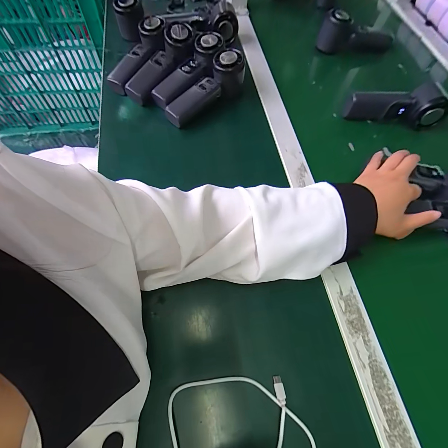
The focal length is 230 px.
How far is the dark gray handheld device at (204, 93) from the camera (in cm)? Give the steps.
Edges: (244, 56), (175, 126)
Physical span ≈ 17.5 cm
Apparent span = sqrt((244 - 175)^2 + (126 - 56)^2) = 98 px
Distance = focal length * physical span / apparent span = 230 * 17.5 / 98 = 41.1 cm
